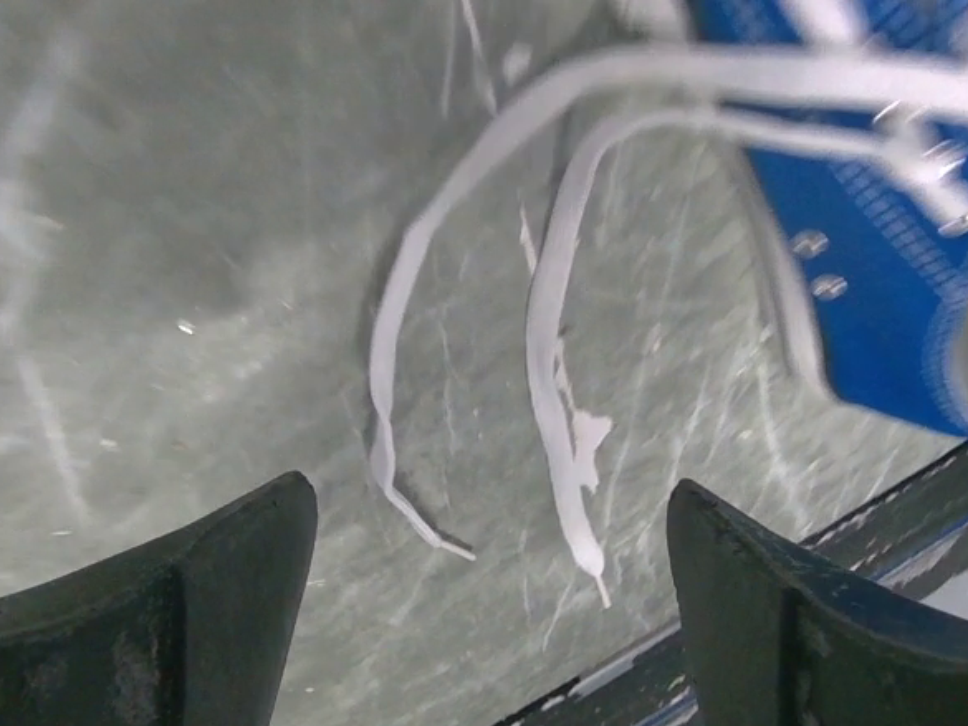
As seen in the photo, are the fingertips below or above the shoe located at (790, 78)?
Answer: Below.
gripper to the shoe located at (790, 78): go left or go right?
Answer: Right.
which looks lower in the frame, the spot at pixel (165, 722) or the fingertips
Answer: The spot at pixel (165, 722).
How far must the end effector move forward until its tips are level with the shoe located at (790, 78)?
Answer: About 7.8 cm.
